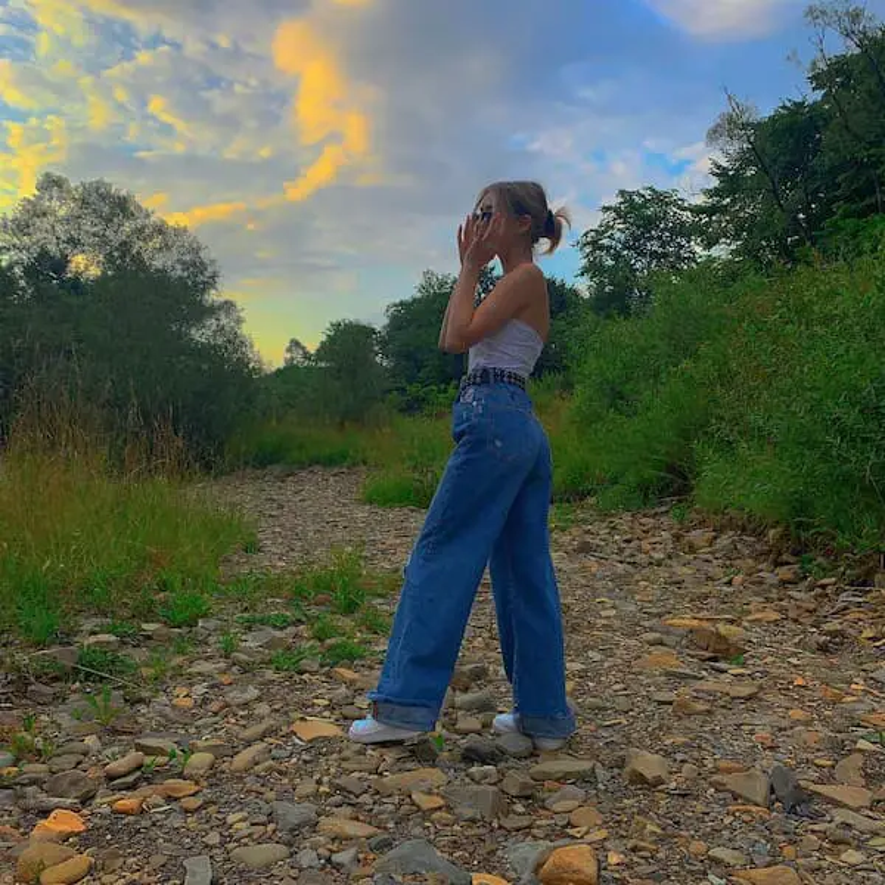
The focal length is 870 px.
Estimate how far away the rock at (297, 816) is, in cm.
239.8
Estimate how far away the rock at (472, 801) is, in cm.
250.3
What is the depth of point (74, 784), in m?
2.598
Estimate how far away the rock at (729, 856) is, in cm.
222.7
